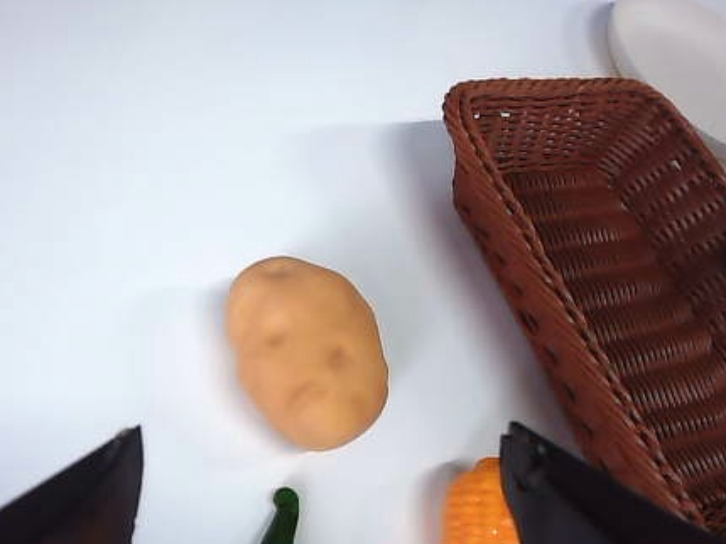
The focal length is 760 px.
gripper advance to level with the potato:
17.1cm
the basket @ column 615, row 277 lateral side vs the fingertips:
right
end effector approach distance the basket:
33.7cm
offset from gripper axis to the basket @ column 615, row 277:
18.2cm to the right and 8.5cm down
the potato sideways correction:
0.7cm to the left
